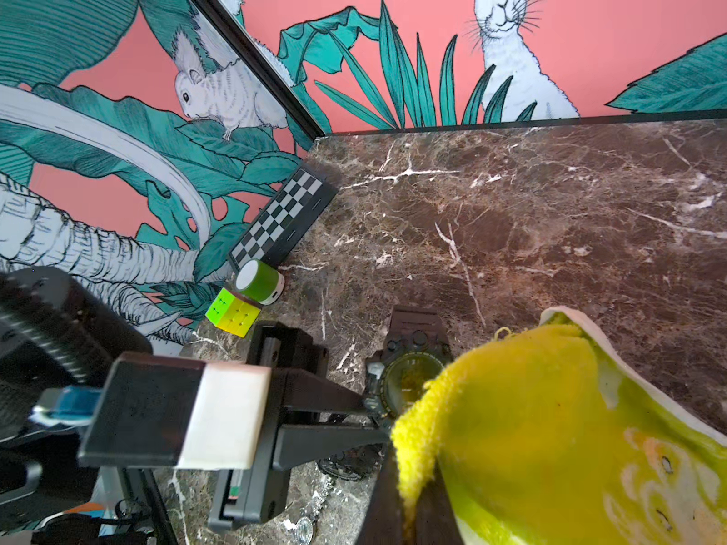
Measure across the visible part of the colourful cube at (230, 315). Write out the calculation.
True span ≈ 5.6 cm
Edge pixels: (223, 329), (240, 299)
Apparent span = sqrt((240 - 223)^2 + (329 - 299)^2) = 34 px
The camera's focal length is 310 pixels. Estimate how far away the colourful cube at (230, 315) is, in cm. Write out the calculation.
Distance from the camera = focal length * true span / apparent span = 310 * 5.6 / 34 = 51.1 cm
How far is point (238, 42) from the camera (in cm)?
62.1
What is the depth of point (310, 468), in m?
0.372
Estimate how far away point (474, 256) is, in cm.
38.8
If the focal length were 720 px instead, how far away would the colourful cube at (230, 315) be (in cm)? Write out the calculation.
Distance from the camera = focal length * true span / apparent span = 720 * 5.6 / 34 = 118.6 cm
